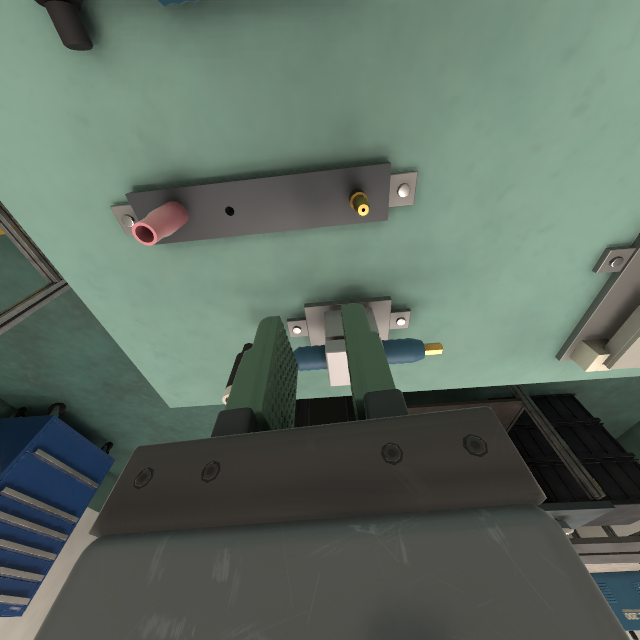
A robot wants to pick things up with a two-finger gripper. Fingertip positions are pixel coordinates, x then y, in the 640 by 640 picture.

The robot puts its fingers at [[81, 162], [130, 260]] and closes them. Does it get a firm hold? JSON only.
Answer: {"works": false, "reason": "slips"}

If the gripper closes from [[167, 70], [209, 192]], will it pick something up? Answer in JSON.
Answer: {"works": false, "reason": "misses"}

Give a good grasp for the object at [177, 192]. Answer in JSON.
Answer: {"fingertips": [[236, 160], [258, 244]]}

